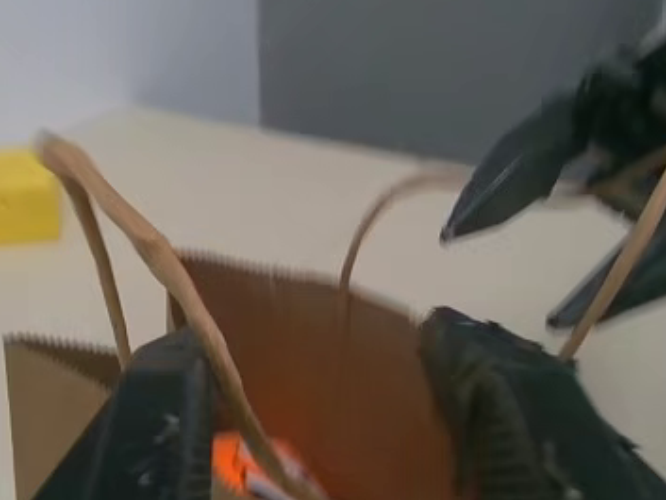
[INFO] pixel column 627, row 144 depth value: 23cm
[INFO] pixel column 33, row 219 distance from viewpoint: 59cm
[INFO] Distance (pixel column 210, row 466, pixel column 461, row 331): 3cm
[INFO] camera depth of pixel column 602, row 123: 23cm
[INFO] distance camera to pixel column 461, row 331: 9cm
